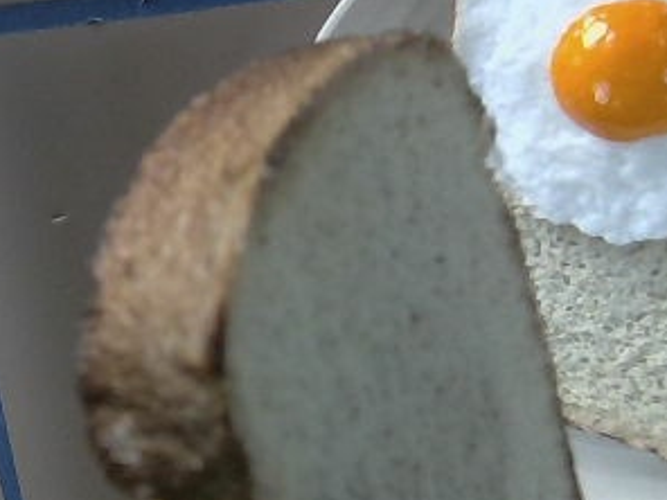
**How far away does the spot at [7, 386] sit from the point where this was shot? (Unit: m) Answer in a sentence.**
From the lens, the spot at [7, 386] is about 0.412 meters away.

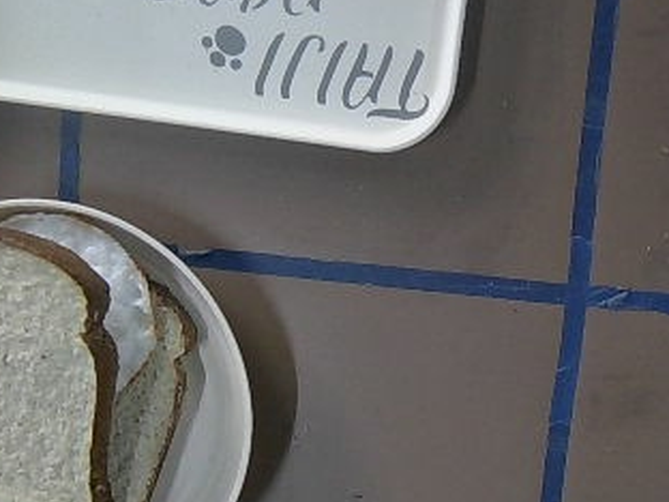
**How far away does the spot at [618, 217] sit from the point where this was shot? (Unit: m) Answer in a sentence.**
From the lens, the spot at [618, 217] is about 0.446 meters away.

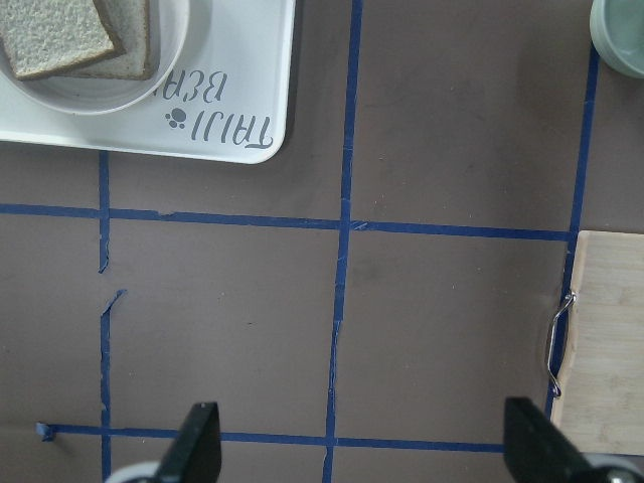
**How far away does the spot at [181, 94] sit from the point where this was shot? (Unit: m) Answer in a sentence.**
From the lens, the spot at [181, 94] is about 0.460 meters away.

